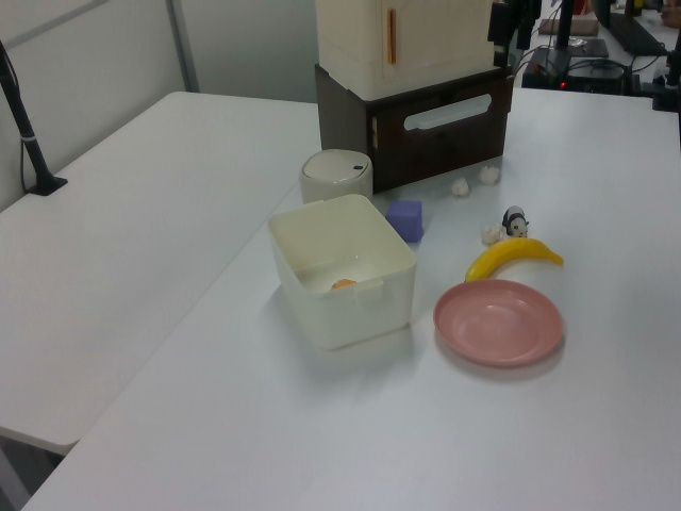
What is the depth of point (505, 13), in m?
0.973
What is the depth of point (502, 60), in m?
1.032
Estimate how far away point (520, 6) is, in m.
1.005
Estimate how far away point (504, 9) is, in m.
0.972
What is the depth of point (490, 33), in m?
1.000
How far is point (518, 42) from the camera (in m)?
1.102
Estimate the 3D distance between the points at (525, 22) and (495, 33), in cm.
9.6
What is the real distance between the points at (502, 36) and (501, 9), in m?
0.040
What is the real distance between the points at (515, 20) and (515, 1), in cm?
2.9
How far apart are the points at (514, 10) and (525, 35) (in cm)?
10.2
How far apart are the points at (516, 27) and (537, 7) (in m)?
0.096
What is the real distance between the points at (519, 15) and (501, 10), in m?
0.045
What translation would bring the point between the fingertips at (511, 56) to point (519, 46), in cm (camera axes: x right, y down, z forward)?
2.2, -2.7, 2.7
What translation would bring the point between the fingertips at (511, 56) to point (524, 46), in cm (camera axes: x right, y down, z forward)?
2.8, -2.5, 2.3
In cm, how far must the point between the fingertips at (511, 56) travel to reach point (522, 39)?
4.6
